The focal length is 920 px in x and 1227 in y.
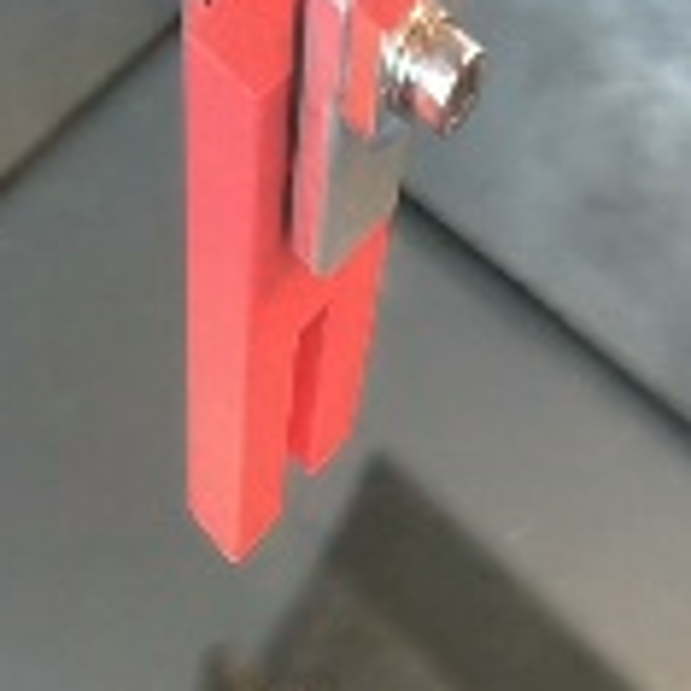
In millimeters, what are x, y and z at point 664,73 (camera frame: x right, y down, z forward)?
(139, -90, 423)

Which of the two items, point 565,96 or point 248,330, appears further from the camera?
point 565,96

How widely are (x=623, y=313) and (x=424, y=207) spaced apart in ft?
0.326

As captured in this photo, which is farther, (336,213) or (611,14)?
(611,14)

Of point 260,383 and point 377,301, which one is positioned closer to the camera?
point 260,383

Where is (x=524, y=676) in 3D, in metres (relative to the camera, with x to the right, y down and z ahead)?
(0.063, 0.089, 0.338)

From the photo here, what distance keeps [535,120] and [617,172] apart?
1.61 inches

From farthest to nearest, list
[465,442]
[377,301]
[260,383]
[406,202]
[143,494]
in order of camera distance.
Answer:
[406,202] → [377,301] → [465,442] → [143,494] → [260,383]

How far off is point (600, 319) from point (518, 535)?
0.299ft

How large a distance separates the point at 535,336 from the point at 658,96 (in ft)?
0.312

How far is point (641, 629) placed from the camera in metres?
0.381

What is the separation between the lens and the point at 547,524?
0.396 m

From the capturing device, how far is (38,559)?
346 millimetres

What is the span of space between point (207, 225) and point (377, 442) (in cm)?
26.2

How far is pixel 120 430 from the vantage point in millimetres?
378

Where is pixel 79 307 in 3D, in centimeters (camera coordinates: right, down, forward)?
(-12.0, -1.3, 40.3)

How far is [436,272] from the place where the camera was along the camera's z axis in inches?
17.66

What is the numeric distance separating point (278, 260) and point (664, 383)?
31.5 centimetres

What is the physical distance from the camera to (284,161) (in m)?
0.135

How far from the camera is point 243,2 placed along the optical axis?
0.418 ft

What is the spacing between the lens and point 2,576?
0.339 metres

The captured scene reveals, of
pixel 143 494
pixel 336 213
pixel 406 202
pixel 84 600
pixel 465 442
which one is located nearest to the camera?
pixel 336 213

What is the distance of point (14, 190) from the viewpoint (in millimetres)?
427
